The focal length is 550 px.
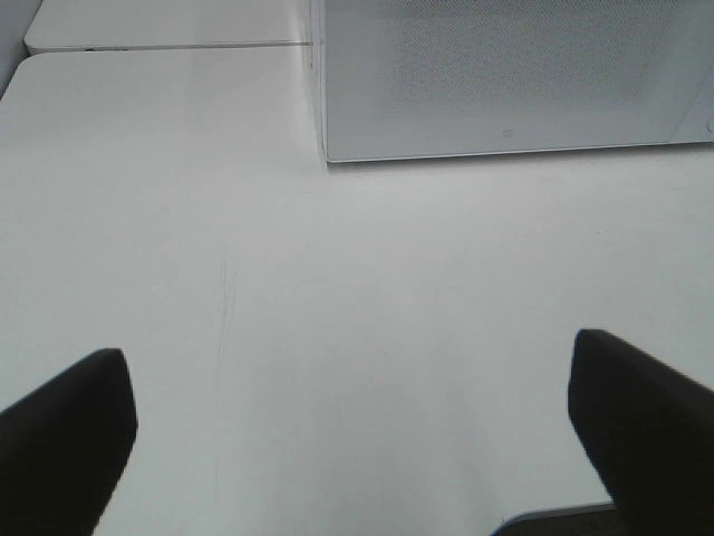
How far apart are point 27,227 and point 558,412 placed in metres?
0.464

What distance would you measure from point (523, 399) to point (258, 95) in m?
0.433

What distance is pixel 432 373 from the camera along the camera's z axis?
16.01 inches

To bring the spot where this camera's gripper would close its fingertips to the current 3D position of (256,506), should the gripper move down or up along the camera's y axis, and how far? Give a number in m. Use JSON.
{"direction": "down", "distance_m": 0.131}

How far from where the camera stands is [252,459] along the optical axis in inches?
14.29

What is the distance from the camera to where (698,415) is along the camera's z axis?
83mm

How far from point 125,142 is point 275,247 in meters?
0.217

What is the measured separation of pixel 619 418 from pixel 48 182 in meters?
0.554

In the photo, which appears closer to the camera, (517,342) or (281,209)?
(517,342)

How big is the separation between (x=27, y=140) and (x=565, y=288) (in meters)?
0.541

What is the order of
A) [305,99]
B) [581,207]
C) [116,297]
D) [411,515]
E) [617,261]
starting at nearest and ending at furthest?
1. [411,515]
2. [116,297]
3. [617,261]
4. [581,207]
5. [305,99]

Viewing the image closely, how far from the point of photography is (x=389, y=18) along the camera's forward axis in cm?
42.9

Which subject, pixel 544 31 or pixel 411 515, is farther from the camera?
pixel 544 31

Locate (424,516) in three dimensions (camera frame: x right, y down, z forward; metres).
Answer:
(0.043, 0.168, 0.343)

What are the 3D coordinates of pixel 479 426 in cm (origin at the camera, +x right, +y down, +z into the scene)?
(8.6, 12.6, 38.2)

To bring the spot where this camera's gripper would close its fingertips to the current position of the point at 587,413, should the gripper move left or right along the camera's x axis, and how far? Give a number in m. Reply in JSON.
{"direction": "right", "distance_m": 0.048}

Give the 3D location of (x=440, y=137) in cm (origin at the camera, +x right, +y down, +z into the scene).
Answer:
(8.2, -10.1, 52.8)

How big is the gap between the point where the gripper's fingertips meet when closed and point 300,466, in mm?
268

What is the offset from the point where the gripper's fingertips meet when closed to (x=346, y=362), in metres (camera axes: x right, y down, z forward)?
(-0.006, 0.057, 0.290)

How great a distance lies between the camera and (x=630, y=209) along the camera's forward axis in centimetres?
52.2

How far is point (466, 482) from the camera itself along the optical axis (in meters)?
0.357

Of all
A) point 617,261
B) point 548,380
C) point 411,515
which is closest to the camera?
point 411,515

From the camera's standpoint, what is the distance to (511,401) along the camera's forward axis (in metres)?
0.394

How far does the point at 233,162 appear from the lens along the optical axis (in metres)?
0.556

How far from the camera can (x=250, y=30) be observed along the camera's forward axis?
72.4 cm

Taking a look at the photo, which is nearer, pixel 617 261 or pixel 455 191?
pixel 617 261

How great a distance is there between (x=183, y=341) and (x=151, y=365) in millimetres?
28
